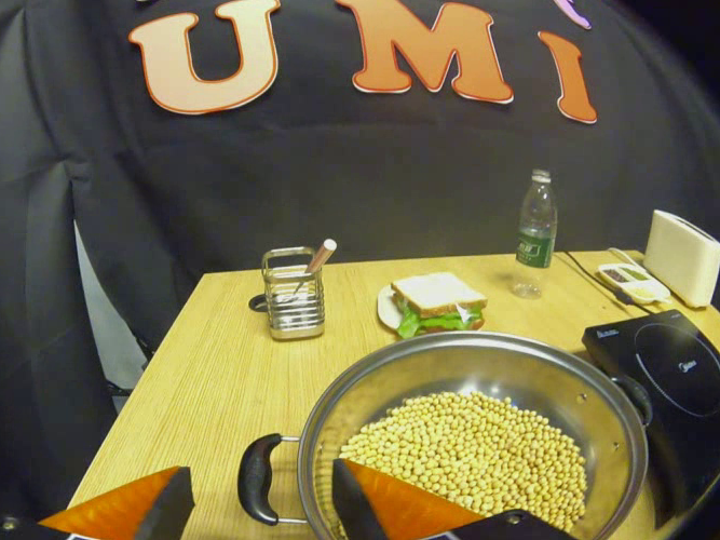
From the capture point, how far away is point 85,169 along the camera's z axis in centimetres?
50.2

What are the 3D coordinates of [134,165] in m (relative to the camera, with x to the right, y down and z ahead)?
(-0.439, -0.259, 0.559)

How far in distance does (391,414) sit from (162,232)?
0.637 m

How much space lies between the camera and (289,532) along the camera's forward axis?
6.88 inches

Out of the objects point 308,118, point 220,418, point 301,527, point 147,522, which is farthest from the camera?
point 308,118

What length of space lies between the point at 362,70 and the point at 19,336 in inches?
32.75

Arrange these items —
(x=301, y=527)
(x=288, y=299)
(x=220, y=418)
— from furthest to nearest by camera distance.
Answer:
(x=288, y=299), (x=220, y=418), (x=301, y=527)

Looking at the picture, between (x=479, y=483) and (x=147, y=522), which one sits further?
(x=479, y=483)

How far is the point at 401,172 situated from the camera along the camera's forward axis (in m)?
0.657

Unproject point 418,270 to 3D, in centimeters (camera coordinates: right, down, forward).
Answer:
(11.0, 0.0, 63.6)

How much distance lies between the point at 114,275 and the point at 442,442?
71.4 centimetres

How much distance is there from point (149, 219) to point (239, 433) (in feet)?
1.916

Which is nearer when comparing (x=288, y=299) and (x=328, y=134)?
(x=288, y=299)

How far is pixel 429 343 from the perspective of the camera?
297mm

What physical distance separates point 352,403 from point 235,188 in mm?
546

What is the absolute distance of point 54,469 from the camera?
1.117 feet

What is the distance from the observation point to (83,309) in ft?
1.699

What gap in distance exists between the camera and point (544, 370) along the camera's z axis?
28.8cm

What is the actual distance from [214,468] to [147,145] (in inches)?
25.48

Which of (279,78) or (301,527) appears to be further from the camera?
(279,78)

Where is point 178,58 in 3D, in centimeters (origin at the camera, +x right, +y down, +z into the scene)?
(-29.2, -46.9, 46.3)

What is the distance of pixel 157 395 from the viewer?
29.1 cm

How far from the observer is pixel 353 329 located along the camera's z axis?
17.45 inches
